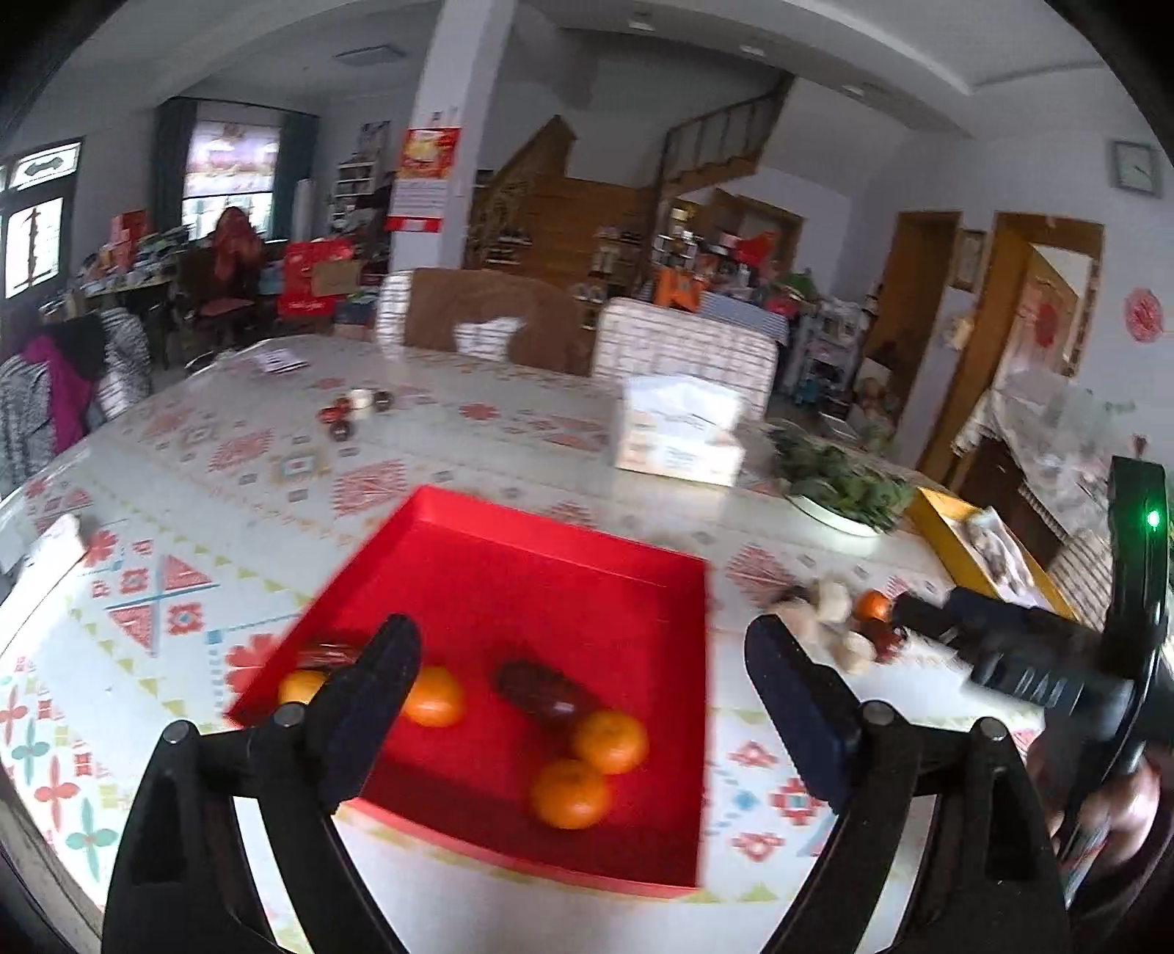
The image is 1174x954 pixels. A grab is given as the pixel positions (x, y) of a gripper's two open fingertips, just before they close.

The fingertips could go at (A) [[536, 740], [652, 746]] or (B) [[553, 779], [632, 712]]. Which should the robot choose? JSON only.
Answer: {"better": "A", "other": "finger_hits_object"}

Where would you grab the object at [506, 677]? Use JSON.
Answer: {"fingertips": [[503, 769], [648, 729]]}

